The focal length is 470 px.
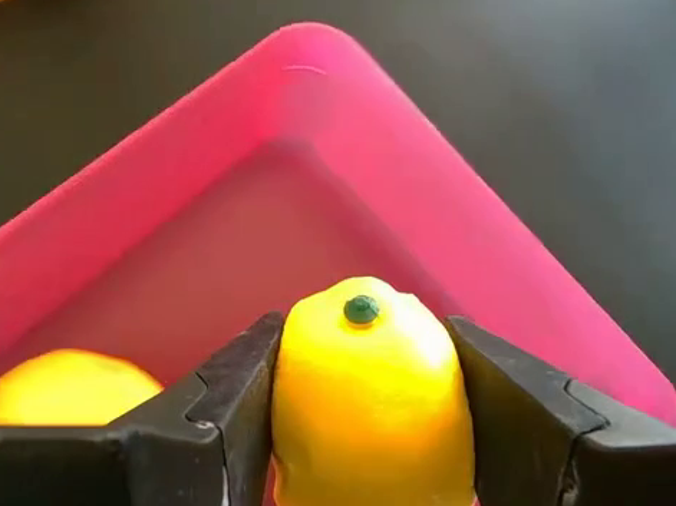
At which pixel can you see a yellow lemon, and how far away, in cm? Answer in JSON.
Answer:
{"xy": [373, 402], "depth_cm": 7.9}

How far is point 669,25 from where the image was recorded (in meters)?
0.293

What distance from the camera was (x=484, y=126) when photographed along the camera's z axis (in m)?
0.249

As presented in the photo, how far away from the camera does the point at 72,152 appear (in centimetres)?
19.4

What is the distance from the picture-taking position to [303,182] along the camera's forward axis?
0.704 feet

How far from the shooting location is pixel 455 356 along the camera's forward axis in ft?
0.288

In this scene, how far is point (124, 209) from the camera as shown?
0.165 meters

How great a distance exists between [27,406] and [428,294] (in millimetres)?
159

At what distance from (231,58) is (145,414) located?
0.199 metres

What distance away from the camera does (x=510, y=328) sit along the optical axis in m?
0.194

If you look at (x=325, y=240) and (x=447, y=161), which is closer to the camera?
(x=447, y=161)

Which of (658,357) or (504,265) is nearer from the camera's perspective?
(504,265)

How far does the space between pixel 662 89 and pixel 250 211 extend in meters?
0.253

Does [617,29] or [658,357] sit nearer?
[658,357]

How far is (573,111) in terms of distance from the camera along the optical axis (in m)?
0.265

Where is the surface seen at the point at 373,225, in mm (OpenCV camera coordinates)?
(16, -12, 215)

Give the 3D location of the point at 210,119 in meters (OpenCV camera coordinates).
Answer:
(-0.047, -0.049, 0.166)
